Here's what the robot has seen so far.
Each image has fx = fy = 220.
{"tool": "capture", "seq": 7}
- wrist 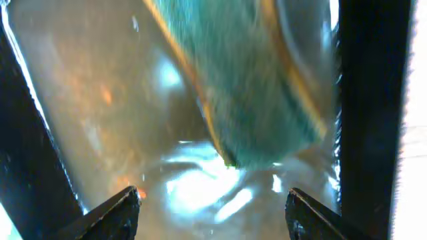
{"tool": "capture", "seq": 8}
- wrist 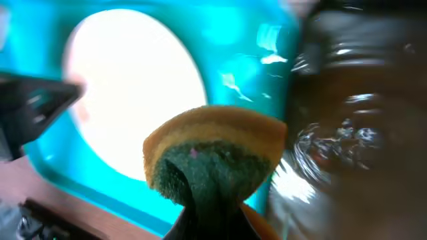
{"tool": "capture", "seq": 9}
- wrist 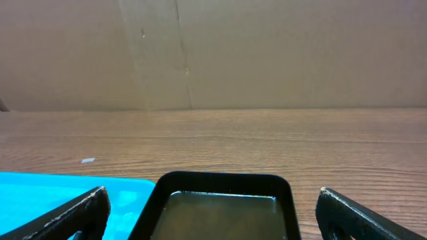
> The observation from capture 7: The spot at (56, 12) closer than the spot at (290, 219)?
No
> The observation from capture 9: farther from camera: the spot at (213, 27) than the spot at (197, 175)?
Yes
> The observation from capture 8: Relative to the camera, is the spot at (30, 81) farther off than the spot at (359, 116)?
Yes
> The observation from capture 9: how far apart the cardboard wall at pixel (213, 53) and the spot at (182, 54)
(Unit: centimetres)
Best guess: 9 cm.
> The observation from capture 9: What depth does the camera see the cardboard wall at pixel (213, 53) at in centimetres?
That's 58 cm.
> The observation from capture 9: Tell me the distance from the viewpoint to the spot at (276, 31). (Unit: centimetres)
Depth: 53 cm.
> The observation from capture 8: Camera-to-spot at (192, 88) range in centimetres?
Close to 22 cm.
